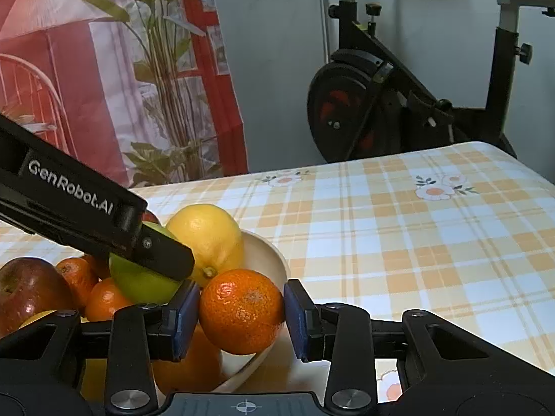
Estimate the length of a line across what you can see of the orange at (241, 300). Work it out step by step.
Real size: about 3.2 cm
Opposite edges: (241, 269), (241, 354)
Apparent size = 354 - 269 = 85 px
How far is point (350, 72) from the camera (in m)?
1.186
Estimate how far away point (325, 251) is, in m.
0.276
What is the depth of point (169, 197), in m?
0.457
